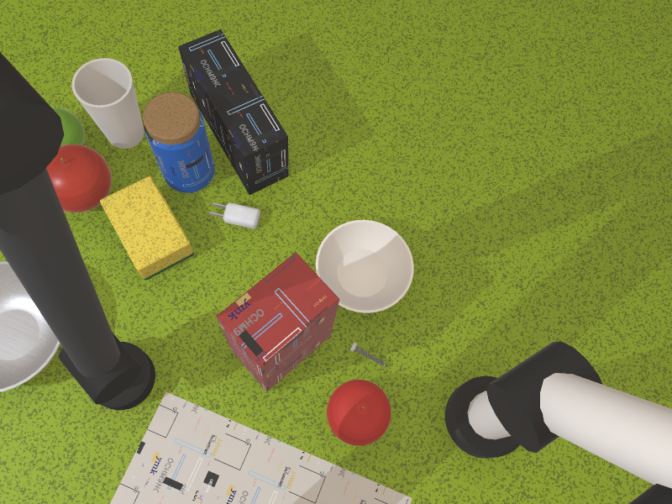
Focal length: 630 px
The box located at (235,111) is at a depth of 29 inches.
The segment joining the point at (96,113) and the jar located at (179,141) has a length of 5 inches.
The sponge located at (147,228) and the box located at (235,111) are 7 inches apart.
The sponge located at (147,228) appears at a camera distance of 29 inches.
